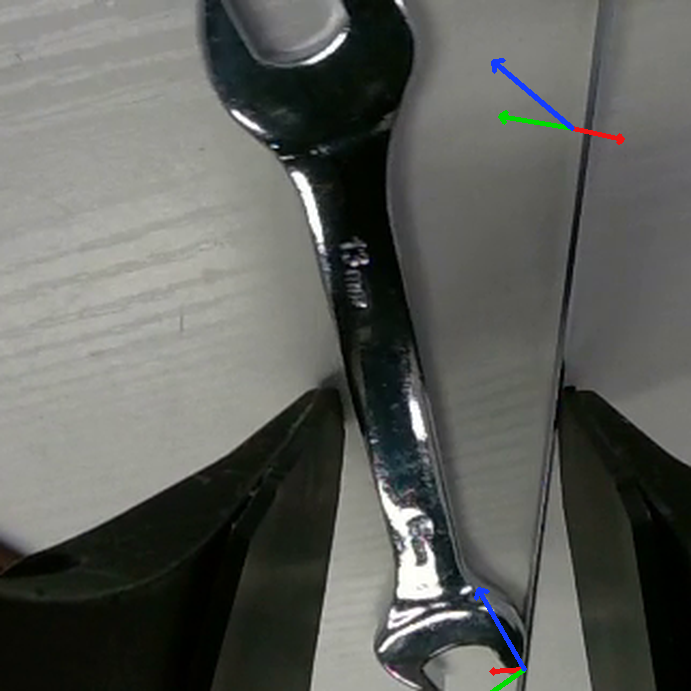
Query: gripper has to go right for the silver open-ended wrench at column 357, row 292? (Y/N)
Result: N
